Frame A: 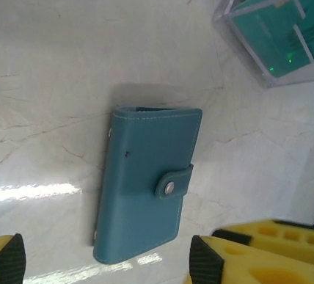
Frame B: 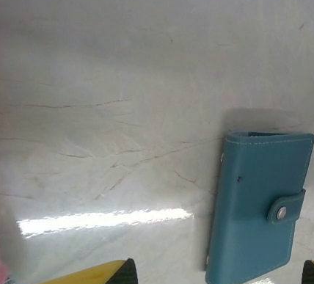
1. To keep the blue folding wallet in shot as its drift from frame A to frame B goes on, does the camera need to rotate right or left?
right
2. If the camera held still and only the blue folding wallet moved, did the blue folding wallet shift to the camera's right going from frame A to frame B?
yes
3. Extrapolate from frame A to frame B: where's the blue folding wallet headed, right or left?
right
